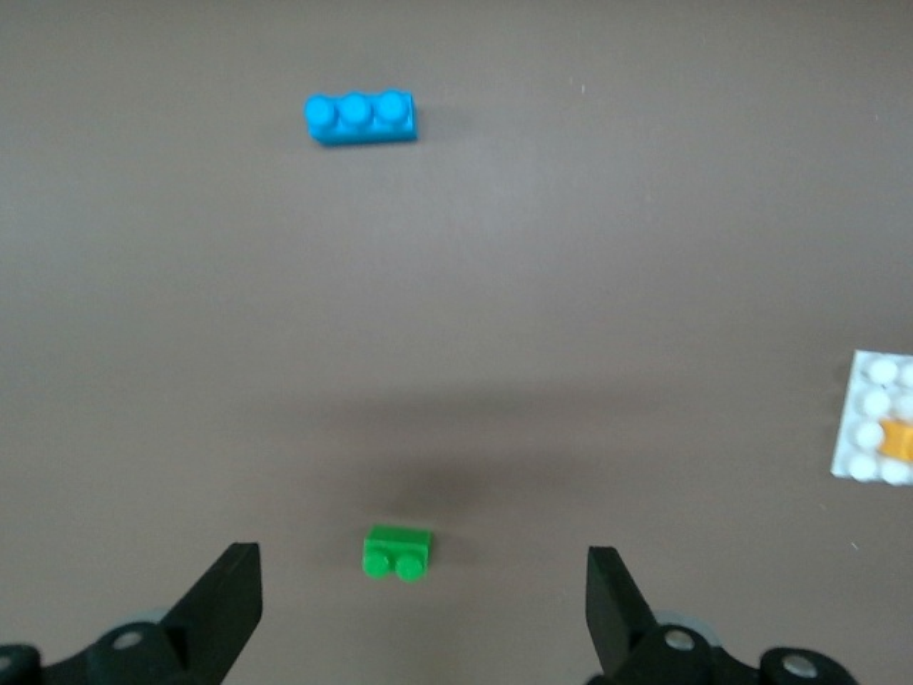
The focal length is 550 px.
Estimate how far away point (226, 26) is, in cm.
51.8
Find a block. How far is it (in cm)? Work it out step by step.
Position in the image: (357, 117)
Edge pixels: (307, 121), (415, 114)
Apparent size = √((415 - 307)² + (121 - 114)²) = 108 px
True size ≈ 9.5 cm
Distance from the camera = focal length · true size / apparent size = 550 · 9.5 / 108 = 48.4 cm
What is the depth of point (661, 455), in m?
0.557
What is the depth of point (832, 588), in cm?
56.9
